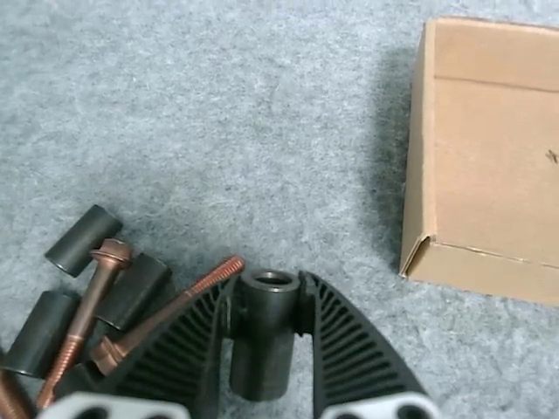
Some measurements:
Which is further into the scene, the black sleeve @ (263, 350) or pixel (164, 228)?
pixel (164, 228)
pixel (183, 58) or pixel (147, 158) nearer to camera
pixel (147, 158)
Say the depth of pixel (509, 349). Measure in cm. Leave out the unit.
16.8
What distance separates pixel (114, 240) from the camera in cm? Leave out the unit.
18.4
Is the distance from the camera to pixel (56, 165) smaller than the distance from the camera to pixel (488, 357)?
no
Give the 3D distance separating pixel (114, 240) and the black sleeve @ (263, 350). Measure in cm. Leave out the unit.
10.5
